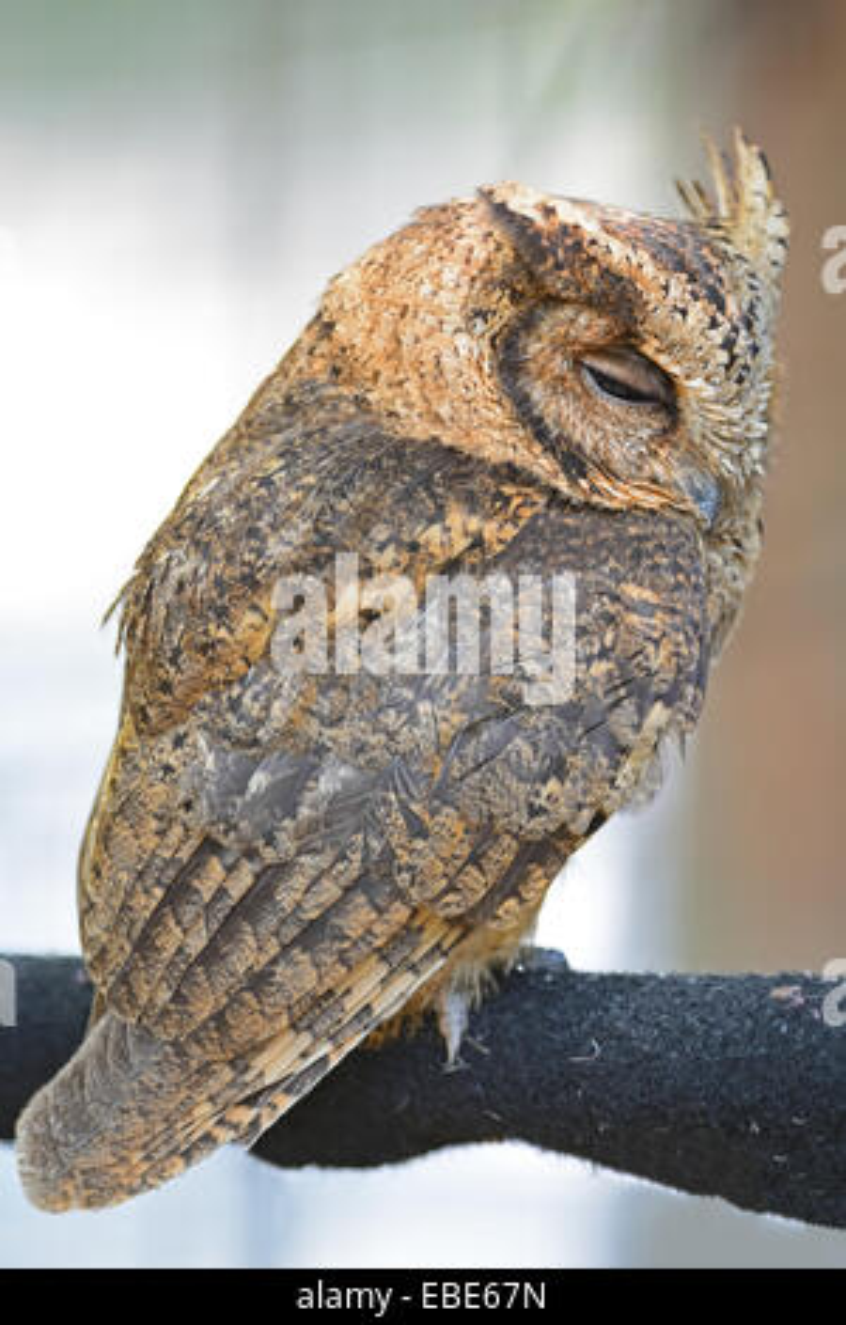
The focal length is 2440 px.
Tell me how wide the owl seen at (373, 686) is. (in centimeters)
Approx. 9.6 cm
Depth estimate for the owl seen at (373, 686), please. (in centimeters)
Approx. 42.1 cm
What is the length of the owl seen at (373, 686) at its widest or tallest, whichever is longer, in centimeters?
Approx. 22.0 cm
